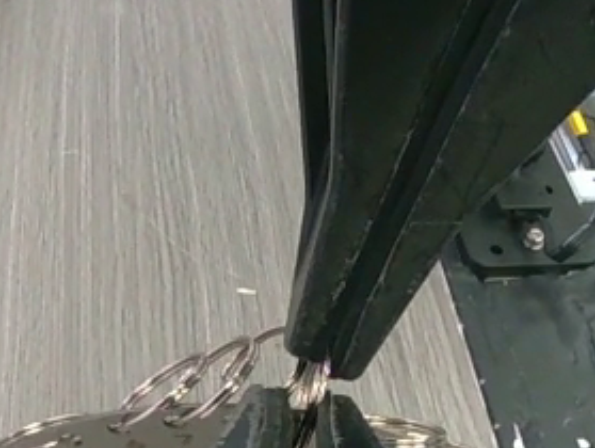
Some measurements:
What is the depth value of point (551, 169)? Depth: 0.450 m.
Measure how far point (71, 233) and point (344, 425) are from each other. approx 0.298 m
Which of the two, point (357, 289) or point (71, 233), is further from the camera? Point (71, 233) is deeper.
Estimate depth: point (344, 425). I'd estimate 0.120 m.
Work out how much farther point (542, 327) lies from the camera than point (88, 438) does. Roughly 0.211 m.
